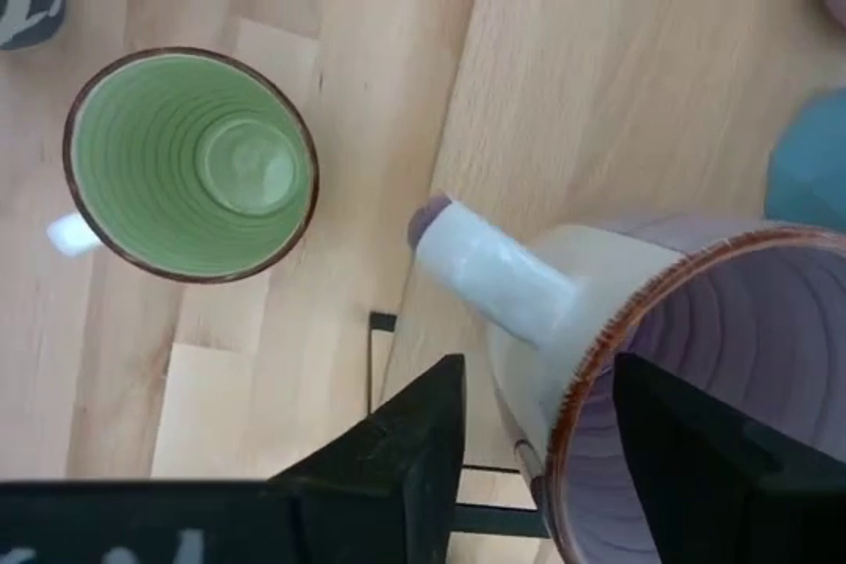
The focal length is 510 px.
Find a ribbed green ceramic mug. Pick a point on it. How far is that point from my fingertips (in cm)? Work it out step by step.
Where the fingertips would meet: at (547, 374), depth ~ 10.9 cm
Ribbed green ceramic mug: at (190, 154), depth ~ 26.2 cm
Ahead = object depth - fingertip depth = 26.2 - 10.9 = 15.3 cm
Right of the fingertips ~ -16.9 cm
Down from the fingertips ~ -8.7 cm
Distance = sqrt(ahead**2 + right**2 + down**2) = sqrt(15.3**2 + (-16.9)**2 + (-8.7)**2) = 24.4 cm
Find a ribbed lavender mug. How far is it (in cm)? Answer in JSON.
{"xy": [771, 310], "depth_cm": 12.4}
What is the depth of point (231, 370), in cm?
31.3
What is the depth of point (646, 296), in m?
0.08
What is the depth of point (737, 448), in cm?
6.6
